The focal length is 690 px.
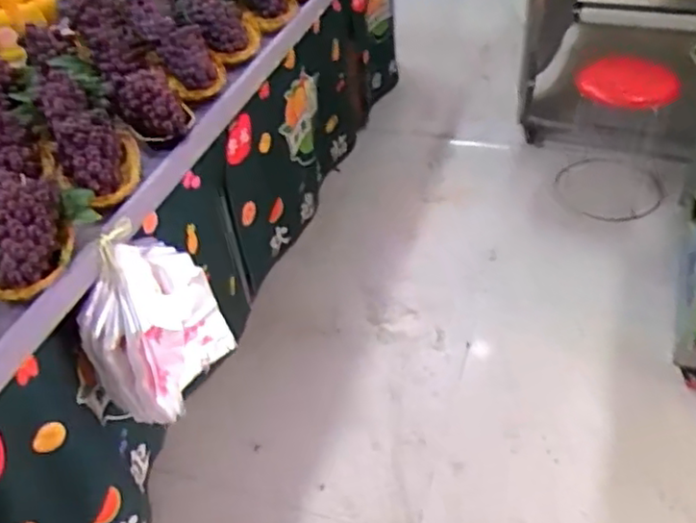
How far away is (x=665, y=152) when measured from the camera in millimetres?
2174

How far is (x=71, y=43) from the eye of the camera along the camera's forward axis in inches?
67.58

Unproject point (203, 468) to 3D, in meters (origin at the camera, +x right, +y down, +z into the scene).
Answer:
(-0.335, 0.479, 1.587)

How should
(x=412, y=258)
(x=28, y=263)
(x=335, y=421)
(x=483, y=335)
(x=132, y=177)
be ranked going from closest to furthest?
(x=28, y=263), (x=132, y=177), (x=335, y=421), (x=483, y=335), (x=412, y=258)

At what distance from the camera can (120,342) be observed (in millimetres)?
1220

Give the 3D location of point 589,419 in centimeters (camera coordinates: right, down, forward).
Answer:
(58.8, 38.4, 166.9)

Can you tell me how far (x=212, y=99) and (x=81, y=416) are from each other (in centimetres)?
73.9

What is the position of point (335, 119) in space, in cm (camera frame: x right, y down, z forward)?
(-4.3, -47.2, 228.3)

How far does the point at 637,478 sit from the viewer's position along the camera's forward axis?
154.7 cm

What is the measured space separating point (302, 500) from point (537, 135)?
4.970 feet

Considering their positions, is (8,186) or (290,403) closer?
(8,186)

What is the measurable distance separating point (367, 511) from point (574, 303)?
85.1cm

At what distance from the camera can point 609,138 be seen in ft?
7.303

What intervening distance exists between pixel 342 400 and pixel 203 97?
2.633ft

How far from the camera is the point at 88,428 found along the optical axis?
134.8cm

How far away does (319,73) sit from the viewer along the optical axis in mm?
2090

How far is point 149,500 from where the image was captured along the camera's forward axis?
153.4cm

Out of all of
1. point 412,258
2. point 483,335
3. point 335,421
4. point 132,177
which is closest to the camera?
point 132,177

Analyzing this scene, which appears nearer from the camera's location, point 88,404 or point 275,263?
point 88,404

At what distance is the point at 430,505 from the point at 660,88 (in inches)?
54.12

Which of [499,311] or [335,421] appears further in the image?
[499,311]

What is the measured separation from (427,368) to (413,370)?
3.6cm

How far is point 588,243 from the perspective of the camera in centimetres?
210.7
